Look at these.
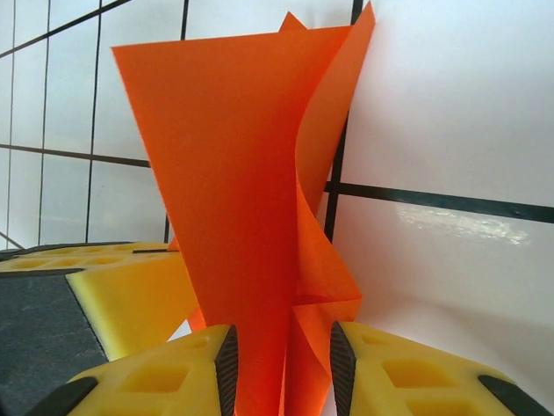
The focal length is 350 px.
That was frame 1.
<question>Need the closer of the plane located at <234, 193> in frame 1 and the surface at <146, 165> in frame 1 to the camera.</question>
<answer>The plane located at <234, 193> in frame 1.</answer>
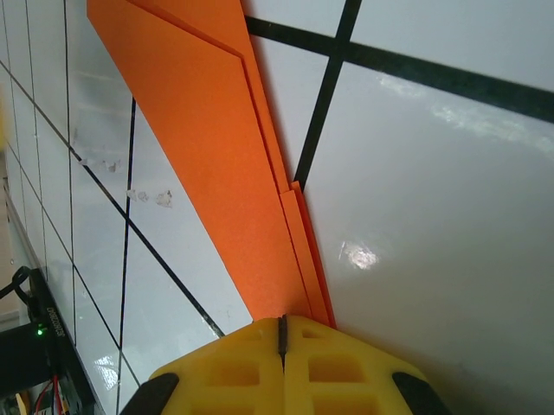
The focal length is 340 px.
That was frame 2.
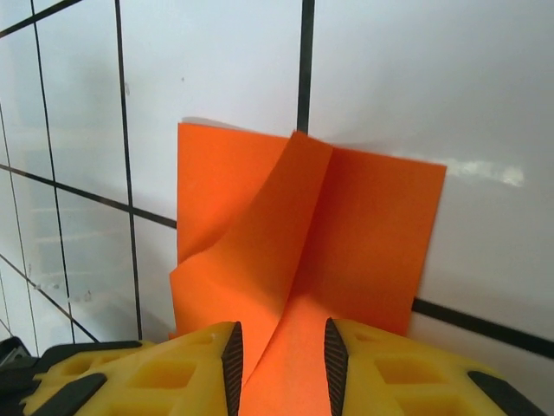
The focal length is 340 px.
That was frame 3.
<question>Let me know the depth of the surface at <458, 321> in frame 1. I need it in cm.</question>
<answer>9.9 cm.</answer>
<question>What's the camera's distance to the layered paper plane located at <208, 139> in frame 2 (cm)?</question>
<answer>10.7 cm.</answer>
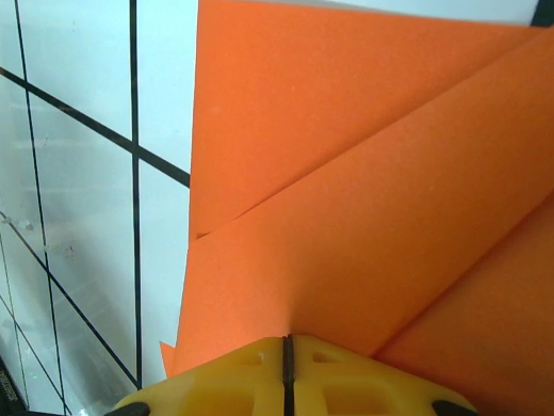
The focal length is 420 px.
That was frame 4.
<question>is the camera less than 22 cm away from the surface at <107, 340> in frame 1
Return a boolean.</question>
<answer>True</answer>
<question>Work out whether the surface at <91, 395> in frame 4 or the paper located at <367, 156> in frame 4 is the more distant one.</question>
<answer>The surface at <91, 395> in frame 4.</answer>
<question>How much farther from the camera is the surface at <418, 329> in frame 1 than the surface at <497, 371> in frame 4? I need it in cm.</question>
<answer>4.3 cm.</answer>
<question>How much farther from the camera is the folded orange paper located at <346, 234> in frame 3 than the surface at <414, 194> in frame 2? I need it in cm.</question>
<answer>2.8 cm.</answer>
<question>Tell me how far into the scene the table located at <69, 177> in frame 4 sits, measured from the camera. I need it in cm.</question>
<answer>17.5 cm.</answer>
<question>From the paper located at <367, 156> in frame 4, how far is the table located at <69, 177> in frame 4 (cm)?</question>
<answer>14.7 cm.</answer>
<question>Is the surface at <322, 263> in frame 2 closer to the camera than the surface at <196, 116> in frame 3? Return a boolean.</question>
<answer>True</answer>
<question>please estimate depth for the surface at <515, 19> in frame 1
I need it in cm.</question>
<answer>9.1 cm.</answer>
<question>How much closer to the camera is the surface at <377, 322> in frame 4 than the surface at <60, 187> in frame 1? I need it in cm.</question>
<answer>20.9 cm.</answer>
